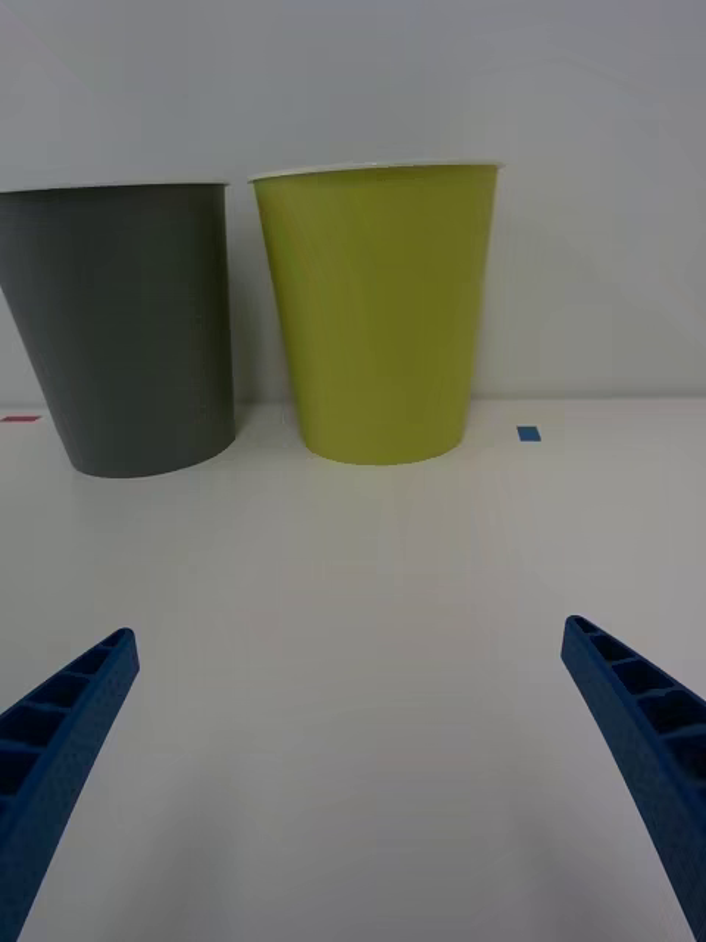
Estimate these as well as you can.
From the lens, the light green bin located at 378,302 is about 432 millimeters away.
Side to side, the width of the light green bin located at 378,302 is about 165 millimeters.
